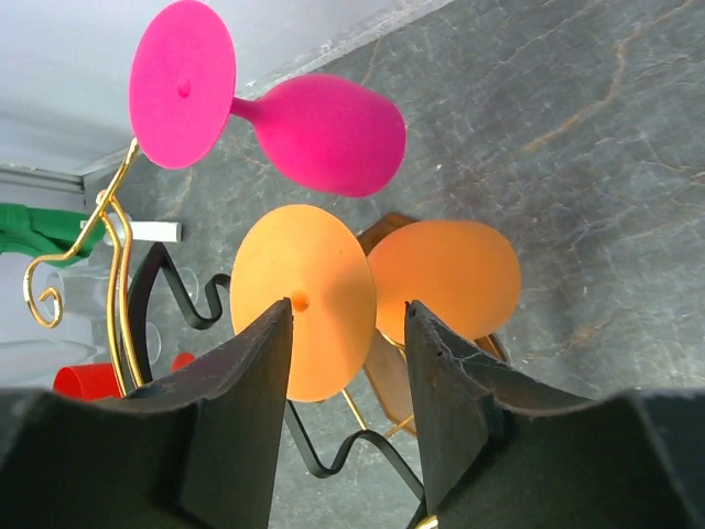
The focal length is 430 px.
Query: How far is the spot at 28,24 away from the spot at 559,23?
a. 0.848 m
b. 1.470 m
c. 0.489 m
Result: c
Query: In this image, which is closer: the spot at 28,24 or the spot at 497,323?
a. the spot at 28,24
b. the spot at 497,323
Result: b
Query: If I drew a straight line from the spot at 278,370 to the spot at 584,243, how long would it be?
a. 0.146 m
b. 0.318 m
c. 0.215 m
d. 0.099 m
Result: b
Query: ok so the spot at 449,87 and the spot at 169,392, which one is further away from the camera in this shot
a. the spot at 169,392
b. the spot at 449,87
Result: b
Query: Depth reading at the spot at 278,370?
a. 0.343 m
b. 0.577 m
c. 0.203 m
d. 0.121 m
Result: d
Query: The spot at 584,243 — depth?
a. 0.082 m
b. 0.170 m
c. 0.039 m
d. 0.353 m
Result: d
